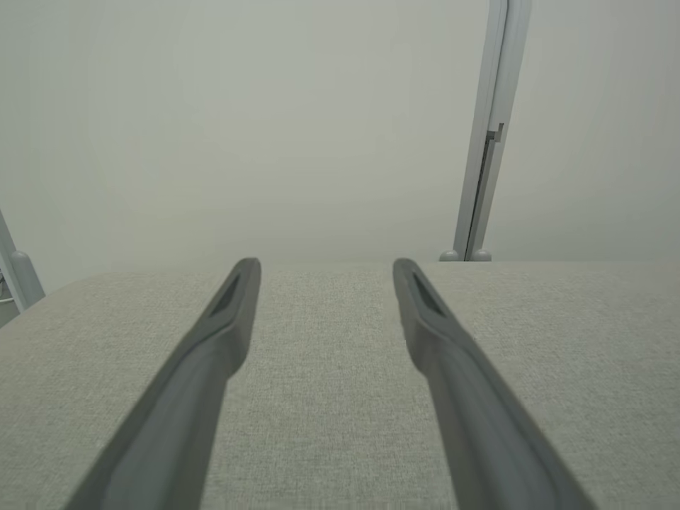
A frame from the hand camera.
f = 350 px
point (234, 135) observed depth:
65.2 cm.
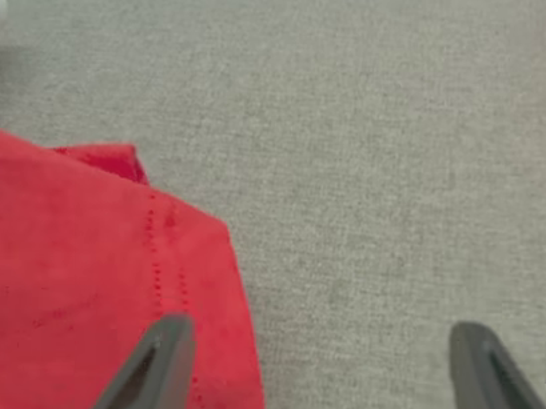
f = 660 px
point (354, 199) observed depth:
19.9 cm.
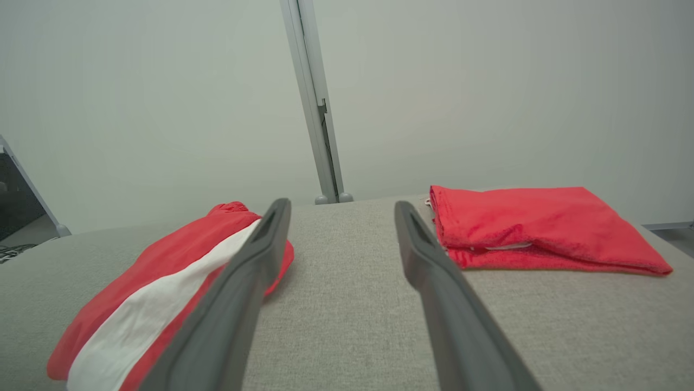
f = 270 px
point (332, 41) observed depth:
59.3 cm.
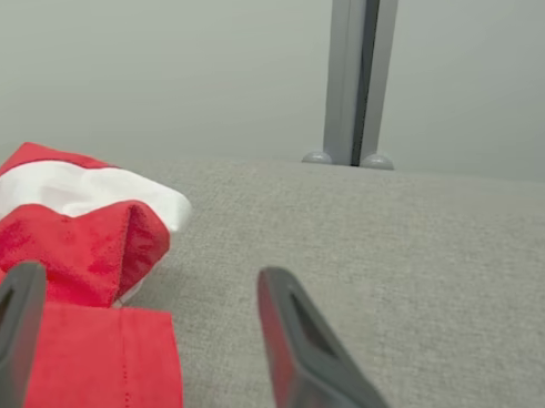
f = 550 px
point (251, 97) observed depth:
70.8 cm.
